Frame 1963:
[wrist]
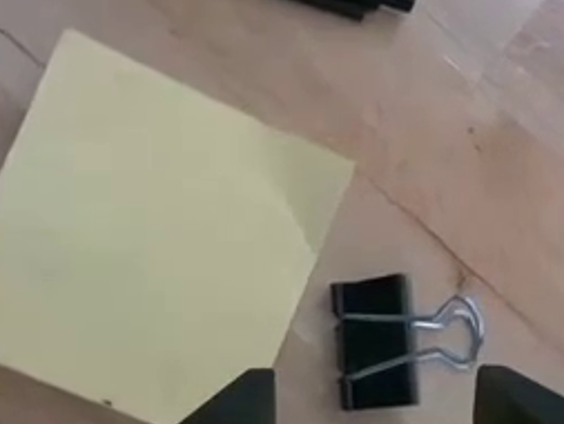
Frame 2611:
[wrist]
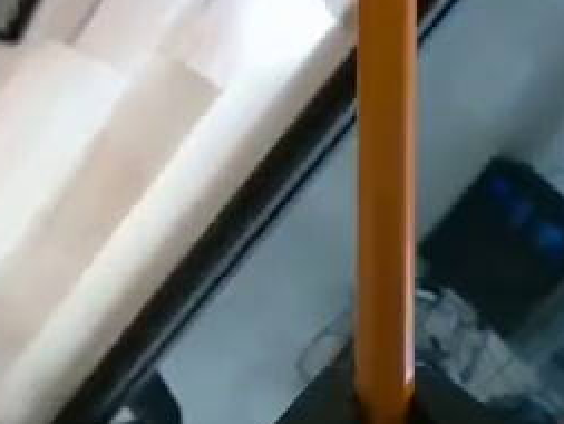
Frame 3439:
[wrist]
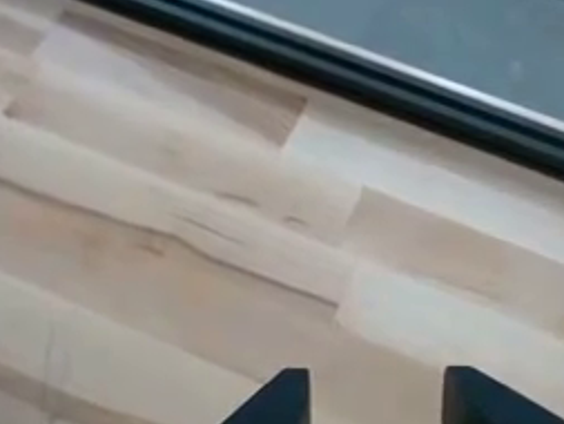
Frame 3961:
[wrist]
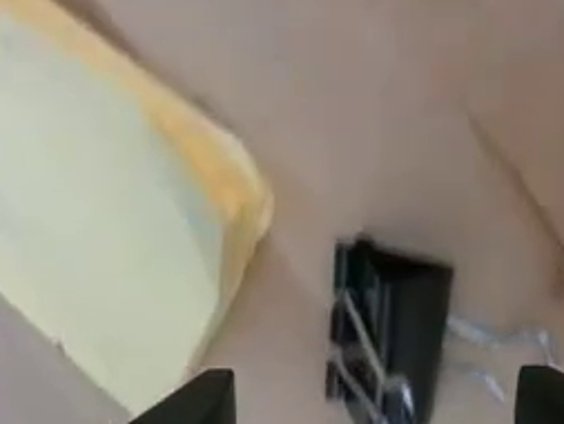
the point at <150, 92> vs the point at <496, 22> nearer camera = The point at <496, 22>
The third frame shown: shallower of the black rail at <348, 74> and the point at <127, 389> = The point at <127, 389>
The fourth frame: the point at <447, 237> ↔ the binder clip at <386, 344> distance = 2 cm
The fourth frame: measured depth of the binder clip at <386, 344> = 12 cm
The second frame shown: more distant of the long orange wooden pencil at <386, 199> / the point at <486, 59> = The point at <486, 59>
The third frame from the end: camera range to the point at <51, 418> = 41 cm
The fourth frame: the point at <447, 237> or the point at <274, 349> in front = The point at <447, 237>
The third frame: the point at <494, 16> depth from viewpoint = 167 cm
